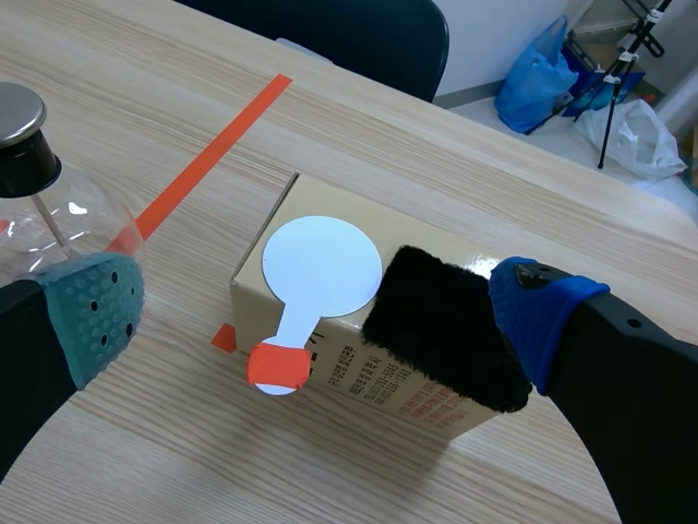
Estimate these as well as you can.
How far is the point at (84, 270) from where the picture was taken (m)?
0.084 m
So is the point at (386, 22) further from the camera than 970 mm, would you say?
no
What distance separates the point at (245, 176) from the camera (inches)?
17.0 in
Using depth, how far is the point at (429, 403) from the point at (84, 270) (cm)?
23.6 cm
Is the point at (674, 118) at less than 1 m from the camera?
no
